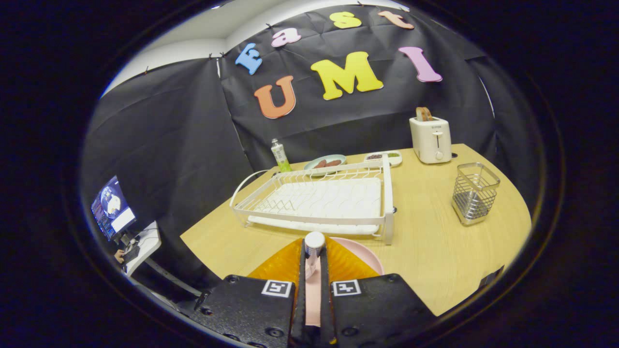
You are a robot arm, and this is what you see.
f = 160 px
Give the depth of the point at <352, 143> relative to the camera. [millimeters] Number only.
801
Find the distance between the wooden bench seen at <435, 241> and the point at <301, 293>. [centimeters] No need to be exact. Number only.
24
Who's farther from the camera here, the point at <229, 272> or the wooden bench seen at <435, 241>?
point at <229, 272>
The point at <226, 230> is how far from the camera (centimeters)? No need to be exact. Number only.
43
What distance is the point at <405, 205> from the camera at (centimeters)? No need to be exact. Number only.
30
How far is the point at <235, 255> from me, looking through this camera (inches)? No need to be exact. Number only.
11
